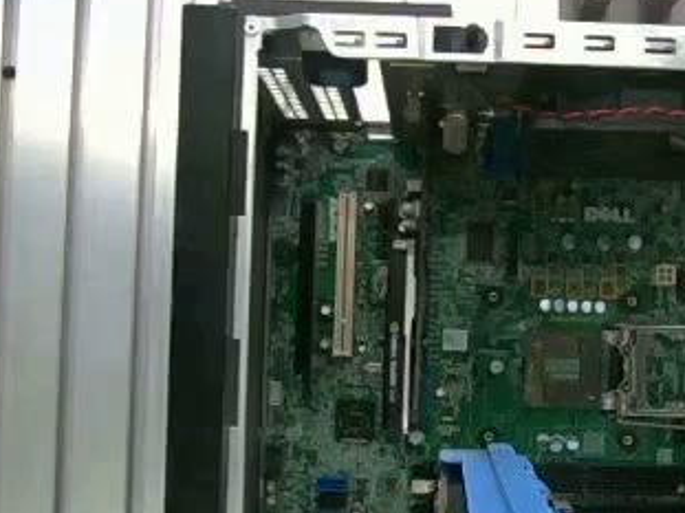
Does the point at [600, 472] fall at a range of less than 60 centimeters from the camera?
Yes.
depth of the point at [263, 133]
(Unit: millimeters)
I'd estimate 418 millimeters.
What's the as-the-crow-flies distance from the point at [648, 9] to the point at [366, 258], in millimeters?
That's roughly 205 millimeters.
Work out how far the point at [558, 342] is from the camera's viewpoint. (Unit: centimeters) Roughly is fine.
Around 46 centimeters.
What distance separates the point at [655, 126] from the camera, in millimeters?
The point at [655, 126] sits about 323 millimeters away.
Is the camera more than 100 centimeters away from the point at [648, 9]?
No.
